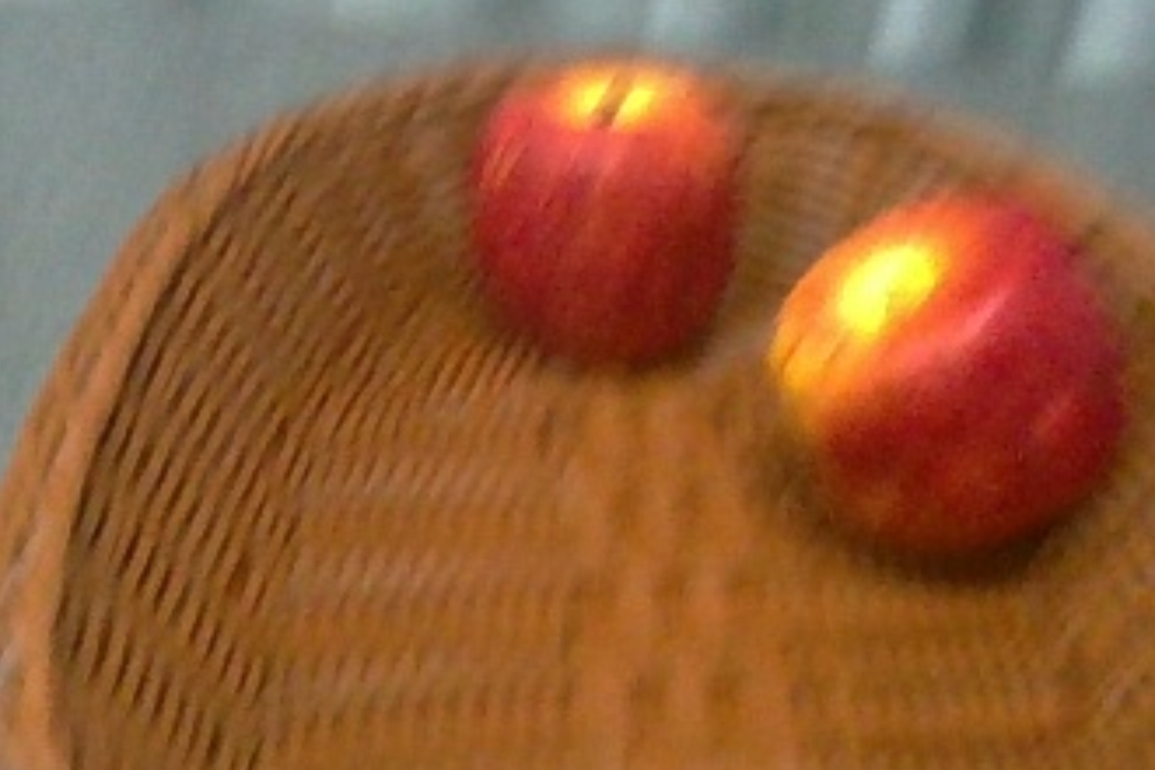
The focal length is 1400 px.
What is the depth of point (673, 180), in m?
0.322
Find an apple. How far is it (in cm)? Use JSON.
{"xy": [946, 348], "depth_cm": 26.3}
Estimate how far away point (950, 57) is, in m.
0.590
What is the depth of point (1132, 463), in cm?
28.5
